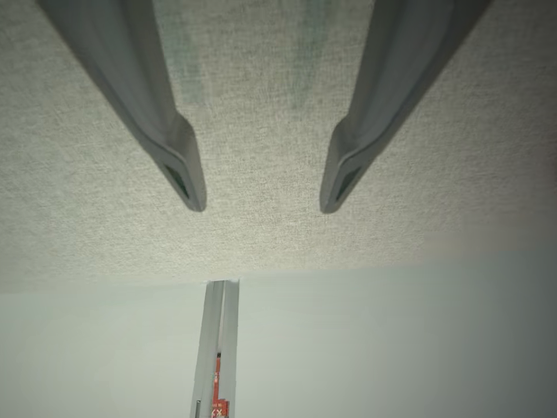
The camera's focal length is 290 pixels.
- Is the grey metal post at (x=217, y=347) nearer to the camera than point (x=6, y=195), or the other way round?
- That's point (x=6, y=195).
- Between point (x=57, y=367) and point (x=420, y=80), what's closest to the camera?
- That would be point (x=420, y=80).
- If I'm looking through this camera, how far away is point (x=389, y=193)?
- Somewhere near 0.192 m.
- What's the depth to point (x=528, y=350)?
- I'd estimate 0.482 m.
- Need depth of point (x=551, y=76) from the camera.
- It's roughly 0.132 m from the lens.
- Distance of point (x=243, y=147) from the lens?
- Point (x=243, y=147) sits about 0.156 m away.
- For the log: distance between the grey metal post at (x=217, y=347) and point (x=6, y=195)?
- Close to 0.471 m.
